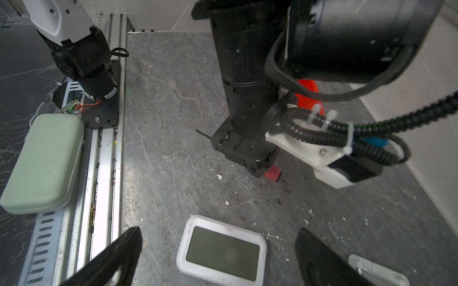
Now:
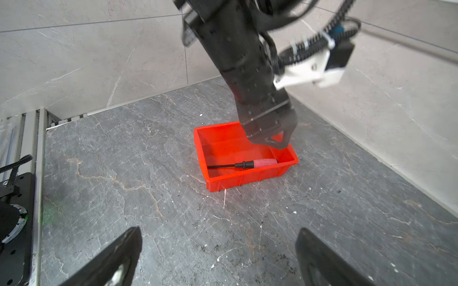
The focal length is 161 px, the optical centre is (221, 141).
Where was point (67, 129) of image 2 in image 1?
[142, 37]
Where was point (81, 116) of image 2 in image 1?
[152, 30]
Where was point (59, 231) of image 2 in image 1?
[135, 106]
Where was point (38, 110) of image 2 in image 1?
[121, 14]
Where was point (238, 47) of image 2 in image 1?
moved
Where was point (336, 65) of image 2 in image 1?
moved
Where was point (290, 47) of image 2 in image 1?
moved
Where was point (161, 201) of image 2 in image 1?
[205, 113]
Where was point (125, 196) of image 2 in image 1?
[180, 101]
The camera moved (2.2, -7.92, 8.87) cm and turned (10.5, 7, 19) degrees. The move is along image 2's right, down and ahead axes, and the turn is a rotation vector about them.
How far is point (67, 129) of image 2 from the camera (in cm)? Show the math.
Same point in image 1: (142, 37)
Lens distortion: small, but non-square pixels can throw off triangulation
Depth: about 42.0 cm
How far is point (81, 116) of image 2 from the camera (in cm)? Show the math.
Same point in image 1: (152, 30)
Lens distortion: small, but non-square pixels can throw off triangulation
Depth: about 47.0 cm
